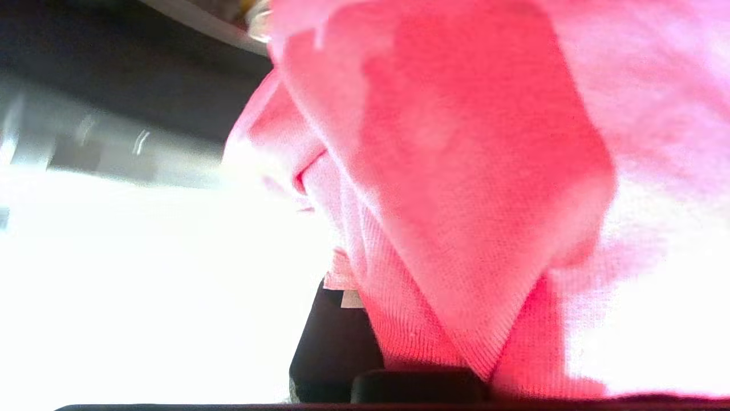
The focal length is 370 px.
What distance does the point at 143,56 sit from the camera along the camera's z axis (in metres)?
0.26

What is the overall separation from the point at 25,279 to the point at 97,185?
0.12 meters

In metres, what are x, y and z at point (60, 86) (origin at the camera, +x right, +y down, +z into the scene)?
(-0.177, -0.070, 0.210)

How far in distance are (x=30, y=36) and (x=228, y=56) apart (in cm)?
13.2

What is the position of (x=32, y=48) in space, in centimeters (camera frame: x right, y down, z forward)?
(-18.2, -8.7, 19.9)

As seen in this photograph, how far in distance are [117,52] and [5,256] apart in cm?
19.9

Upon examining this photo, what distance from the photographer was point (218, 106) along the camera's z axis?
11.71 inches

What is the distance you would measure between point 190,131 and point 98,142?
0.240 feet

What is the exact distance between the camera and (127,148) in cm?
30.1

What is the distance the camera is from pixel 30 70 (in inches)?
7.77

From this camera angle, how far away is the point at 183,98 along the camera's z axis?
27.7 cm

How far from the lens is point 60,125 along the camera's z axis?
0.26 meters

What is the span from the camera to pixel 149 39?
0.852ft

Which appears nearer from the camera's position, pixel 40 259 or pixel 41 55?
pixel 41 55

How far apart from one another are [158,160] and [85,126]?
6.3 cm

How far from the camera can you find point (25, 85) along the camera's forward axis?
0.20m

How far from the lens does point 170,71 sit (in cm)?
27.0

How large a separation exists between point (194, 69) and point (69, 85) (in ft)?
0.29

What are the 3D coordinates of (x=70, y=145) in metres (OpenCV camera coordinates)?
(-0.218, -0.045, 0.267)
